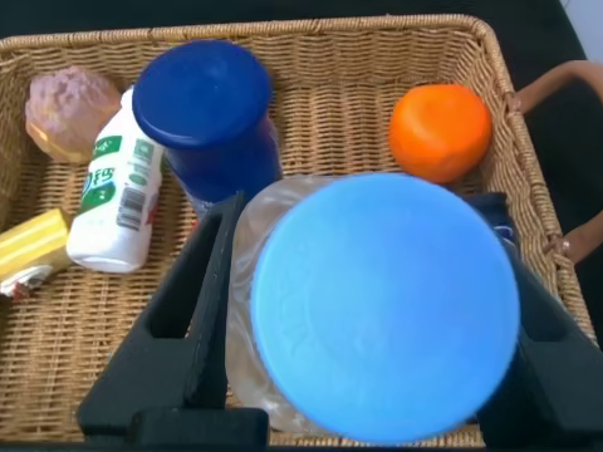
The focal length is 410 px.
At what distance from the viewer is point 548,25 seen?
408 mm

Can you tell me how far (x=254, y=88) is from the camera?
0.186 m

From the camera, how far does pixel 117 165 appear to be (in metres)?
0.292

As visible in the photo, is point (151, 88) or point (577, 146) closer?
point (151, 88)

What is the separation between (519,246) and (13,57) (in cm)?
40.5

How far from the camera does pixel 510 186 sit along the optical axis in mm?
275

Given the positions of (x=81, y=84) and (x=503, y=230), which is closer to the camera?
(x=503, y=230)

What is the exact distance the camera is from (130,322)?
29.3 cm

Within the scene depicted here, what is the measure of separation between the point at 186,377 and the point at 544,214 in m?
0.244

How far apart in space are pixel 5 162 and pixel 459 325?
1.266 ft

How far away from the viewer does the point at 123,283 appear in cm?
30.6

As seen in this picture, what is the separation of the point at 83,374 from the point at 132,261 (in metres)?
0.084

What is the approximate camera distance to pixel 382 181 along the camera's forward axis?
2.39 inches

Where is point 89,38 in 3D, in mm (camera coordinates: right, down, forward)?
(-169, -150, 328)

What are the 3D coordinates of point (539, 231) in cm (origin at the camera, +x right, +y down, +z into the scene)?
(14.6, 0.4, 24.6)

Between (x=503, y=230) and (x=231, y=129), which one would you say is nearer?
(x=231, y=129)

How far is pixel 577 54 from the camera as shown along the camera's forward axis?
390mm

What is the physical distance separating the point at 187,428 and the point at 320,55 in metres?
0.342

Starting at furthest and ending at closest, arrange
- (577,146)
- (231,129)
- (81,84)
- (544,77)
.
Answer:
(577,146), (81,84), (544,77), (231,129)

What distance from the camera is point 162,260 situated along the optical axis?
31.3cm

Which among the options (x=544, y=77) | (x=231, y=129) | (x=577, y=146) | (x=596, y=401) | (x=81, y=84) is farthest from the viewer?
(x=577, y=146)

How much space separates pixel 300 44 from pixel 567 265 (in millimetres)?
258

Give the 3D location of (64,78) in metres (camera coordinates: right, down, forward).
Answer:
(-0.182, -0.114, 0.317)
